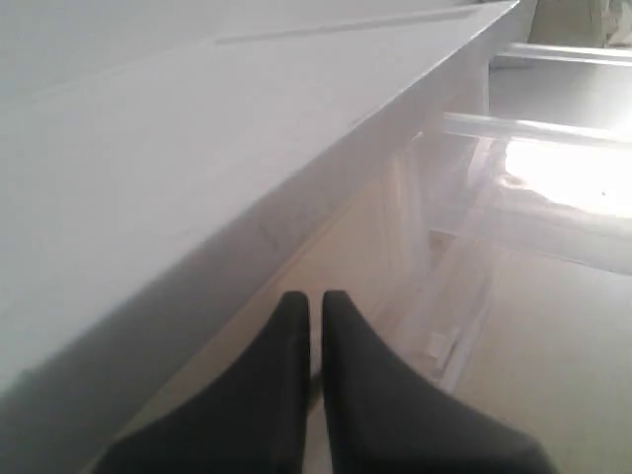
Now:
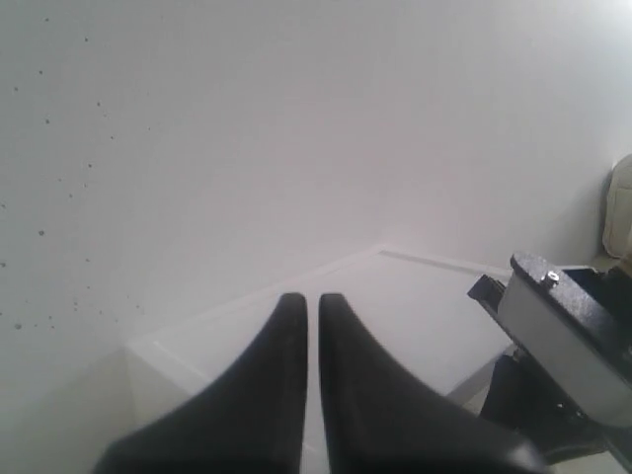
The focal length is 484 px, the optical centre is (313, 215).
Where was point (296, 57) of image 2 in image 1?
out of view
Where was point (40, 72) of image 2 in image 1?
out of view
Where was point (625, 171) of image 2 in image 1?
out of view
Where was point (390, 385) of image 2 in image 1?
on the gripper
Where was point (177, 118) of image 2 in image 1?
out of view
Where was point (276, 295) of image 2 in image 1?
[10, 101]
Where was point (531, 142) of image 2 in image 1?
out of view
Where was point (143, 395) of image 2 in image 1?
out of view
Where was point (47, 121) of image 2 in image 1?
out of view
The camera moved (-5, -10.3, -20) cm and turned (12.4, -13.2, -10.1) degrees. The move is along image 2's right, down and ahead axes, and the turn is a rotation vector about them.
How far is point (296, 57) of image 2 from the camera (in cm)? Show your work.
In image 1: out of view, so can't triangulate
Depth by eye ≈ 47.6 cm
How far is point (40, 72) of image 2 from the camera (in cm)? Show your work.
In image 1: out of view, so can't triangulate
Depth by eye ≈ 33.1 cm
